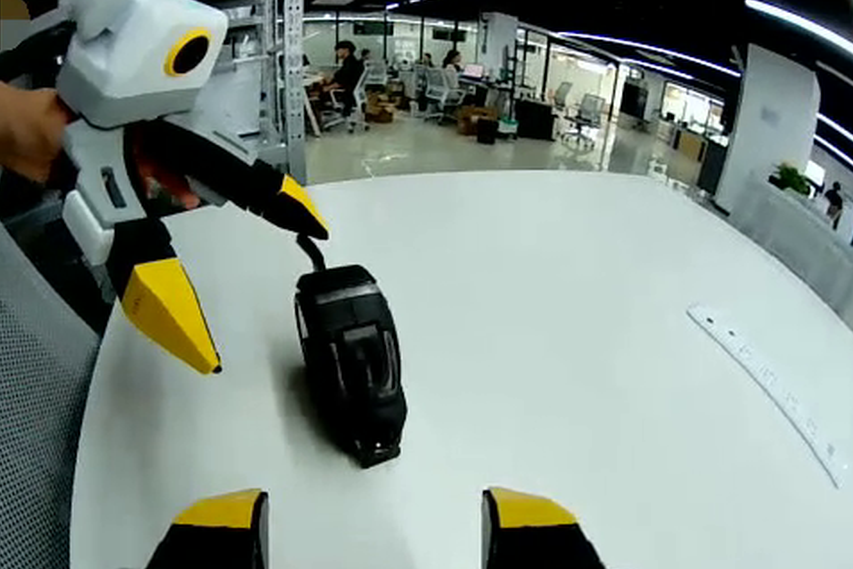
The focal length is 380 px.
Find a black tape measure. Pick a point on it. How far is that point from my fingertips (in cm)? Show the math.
Where the fingertips would meet: pixel (390, 486), depth ≈ 12.5 cm
Black tape measure: pixel (346, 324), depth ≈ 18.2 cm
Forward = object depth − fingertip depth = 18.2 − 12.5 = 5.7 cm
Right of the fingertips ≈ -2.0 cm
Down from the fingertips ≈ -5.7 cm
Total distance = √(forward² + right² + down²) = √(5.7² + (-2.0)² + (-5.7)²) = 8.3 cm
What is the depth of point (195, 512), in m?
0.08
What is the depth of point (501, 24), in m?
4.38
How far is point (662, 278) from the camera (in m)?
0.38
